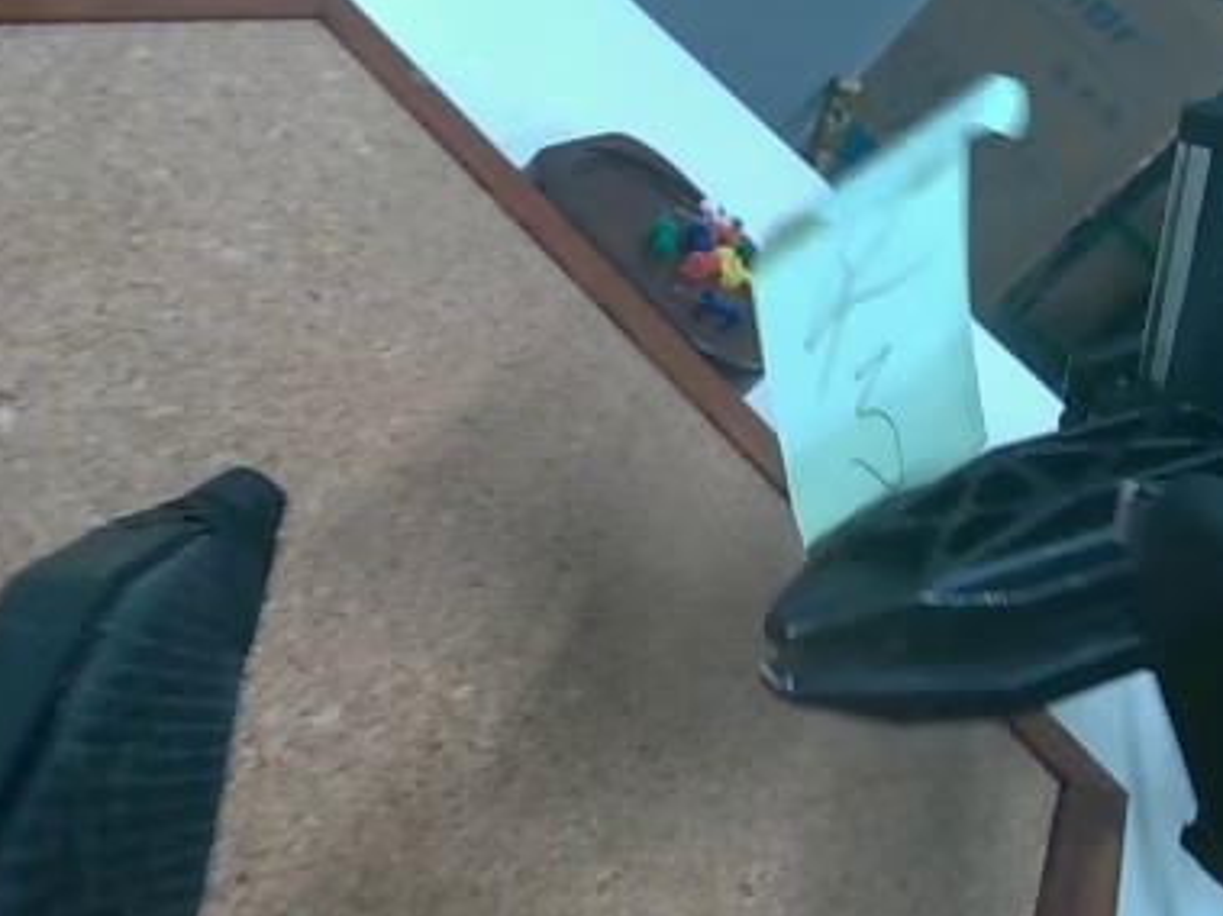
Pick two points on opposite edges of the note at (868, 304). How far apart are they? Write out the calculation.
True size ~ 3.1 cm
Opposite edges: (757, 290), (972, 318)
Apparent size = sqrt((972 - 757)**2 + (318 - 290)**2) = 217 px
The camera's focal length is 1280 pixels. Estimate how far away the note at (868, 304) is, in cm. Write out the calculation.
Distance = focal length * true size / apparent size = 1280 * 3.1 / 217 = 18.3 cm
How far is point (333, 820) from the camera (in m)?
0.16
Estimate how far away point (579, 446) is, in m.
0.26
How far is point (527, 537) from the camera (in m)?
0.23
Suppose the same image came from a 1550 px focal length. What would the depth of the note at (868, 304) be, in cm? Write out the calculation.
Distance = focal length * true size / apparent size = 1550 * 3.1 / 217 = 22.1 cm
